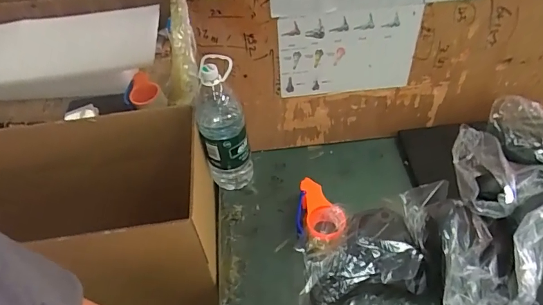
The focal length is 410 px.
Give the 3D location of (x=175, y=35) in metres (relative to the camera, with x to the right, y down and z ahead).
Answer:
(-0.257, -0.314, 1.107)

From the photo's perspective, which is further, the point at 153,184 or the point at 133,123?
the point at 153,184

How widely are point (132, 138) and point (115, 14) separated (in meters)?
0.43

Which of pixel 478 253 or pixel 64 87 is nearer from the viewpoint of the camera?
pixel 478 253

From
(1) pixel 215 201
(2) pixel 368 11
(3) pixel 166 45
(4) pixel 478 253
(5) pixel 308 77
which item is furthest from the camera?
(3) pixel 166 45

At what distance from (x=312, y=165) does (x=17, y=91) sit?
79.5cm

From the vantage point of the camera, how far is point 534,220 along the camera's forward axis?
1.974 ft

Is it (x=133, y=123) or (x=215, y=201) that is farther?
(x=215, y=201)

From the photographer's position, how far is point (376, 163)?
0.99 metres

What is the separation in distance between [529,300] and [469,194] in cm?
18.2

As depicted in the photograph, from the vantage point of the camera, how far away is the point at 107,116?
86.3cm

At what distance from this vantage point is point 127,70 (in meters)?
1.00

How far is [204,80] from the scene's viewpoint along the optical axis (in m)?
0.78

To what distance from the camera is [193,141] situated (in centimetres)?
88.3

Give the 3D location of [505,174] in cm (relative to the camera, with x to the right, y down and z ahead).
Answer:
(39.7, 3.8, 70.5)

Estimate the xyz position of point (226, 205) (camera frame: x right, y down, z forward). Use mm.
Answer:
(-105, 122, 952)

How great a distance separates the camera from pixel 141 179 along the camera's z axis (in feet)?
3.24

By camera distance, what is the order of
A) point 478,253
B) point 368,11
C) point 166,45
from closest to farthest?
1. point 478,253
2. point 368,11
3. point 166,45

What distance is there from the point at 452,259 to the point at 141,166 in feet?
2.22

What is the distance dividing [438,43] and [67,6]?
3.101 feet

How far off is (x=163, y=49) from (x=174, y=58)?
16.9 centimetres

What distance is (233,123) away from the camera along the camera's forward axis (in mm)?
852

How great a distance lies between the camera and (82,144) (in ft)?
3.06
